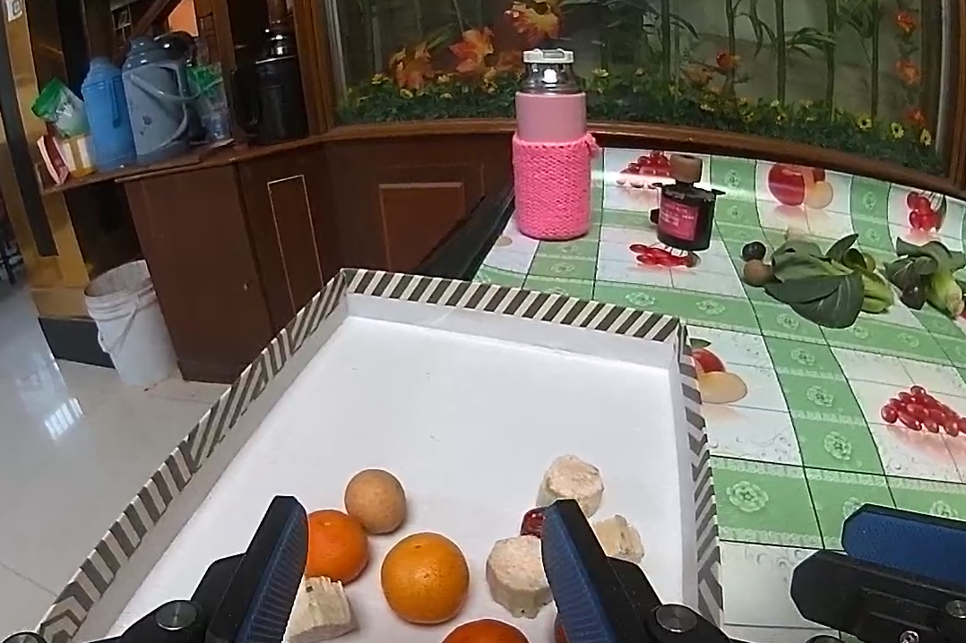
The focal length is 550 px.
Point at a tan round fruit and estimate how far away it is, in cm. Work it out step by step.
Location: (376, 501)
Endpoints: (376, 468), (376, 535)
Size in the image = 535 − 468 = 67 px
True size ≈ 2.8 cm
Depth = focal length × true size / size in the image = 550 × 2.8 / 67 = 23.0 cm
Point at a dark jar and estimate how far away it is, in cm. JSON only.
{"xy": [685, 213], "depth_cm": 47.1}
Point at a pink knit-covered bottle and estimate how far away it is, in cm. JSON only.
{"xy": [553, 155], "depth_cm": 46.8}
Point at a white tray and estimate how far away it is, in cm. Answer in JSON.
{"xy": [520, 303], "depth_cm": 33.7}
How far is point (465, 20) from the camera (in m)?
1.147
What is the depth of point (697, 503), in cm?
21.2
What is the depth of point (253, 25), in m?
1.271
